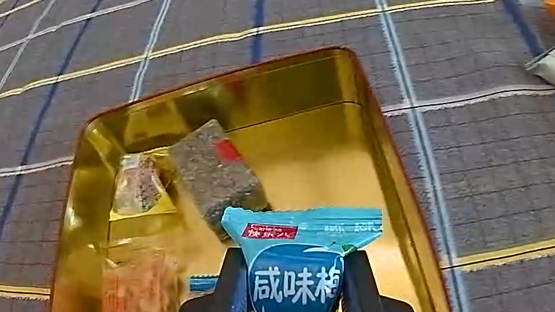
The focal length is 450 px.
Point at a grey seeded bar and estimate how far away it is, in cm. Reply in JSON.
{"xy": [218, 182], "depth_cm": 23.1}
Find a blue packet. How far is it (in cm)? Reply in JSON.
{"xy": [294, 253], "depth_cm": 10.7}
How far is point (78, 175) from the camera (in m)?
0.231
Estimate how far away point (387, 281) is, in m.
0.206
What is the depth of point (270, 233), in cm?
11.5
